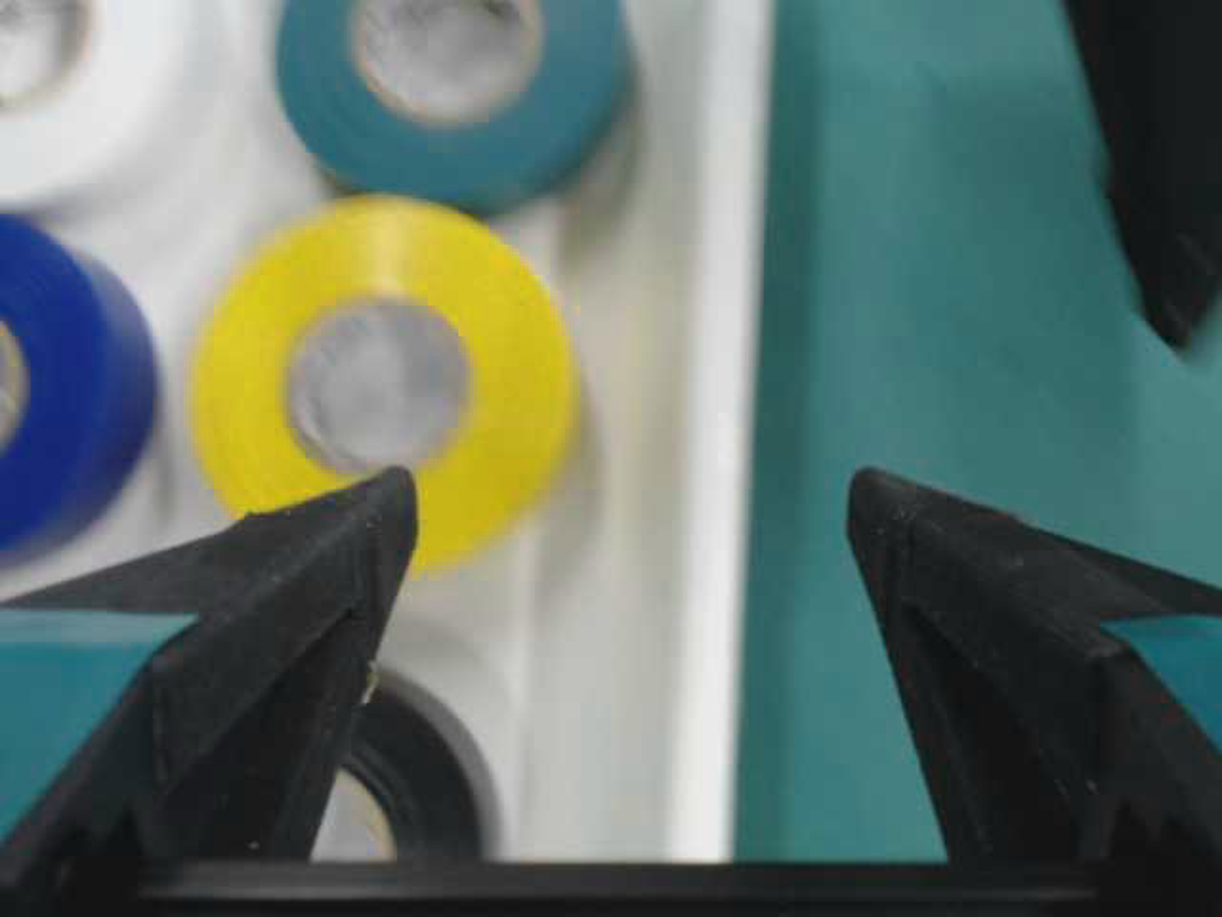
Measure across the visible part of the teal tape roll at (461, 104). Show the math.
Physical size ≈ 6.5 cm
Opposite edges: (285, 106), (617, 106)
Size in pixels = 617 - 285 = 332 px
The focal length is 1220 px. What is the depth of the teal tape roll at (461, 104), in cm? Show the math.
Depth = focal length · physical size / size in pixels = 1220 · 6.5 / 332 = 23.9 cm
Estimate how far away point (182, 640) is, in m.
0.101
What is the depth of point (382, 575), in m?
0.157
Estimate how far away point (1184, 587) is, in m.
0.108
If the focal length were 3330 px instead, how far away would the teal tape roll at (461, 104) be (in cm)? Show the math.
Depth = focal length · physical size / size in pixels = 3330 · 6.5 / 332 = 65.2 cm
